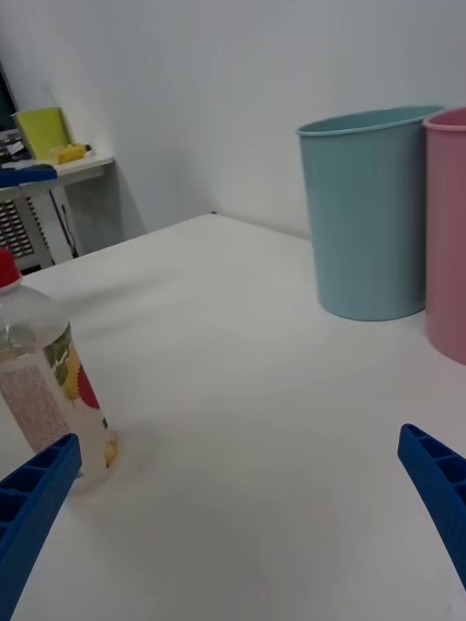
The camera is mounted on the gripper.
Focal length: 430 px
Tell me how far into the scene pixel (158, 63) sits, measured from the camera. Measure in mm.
1065 millimetres
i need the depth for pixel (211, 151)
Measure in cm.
101.4 centimetres
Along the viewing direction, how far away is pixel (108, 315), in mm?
673 millimetres
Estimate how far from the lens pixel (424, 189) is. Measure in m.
0.448 metres
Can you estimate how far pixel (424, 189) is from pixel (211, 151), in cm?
66.6 centimetres
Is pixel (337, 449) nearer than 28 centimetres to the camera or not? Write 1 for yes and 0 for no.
0
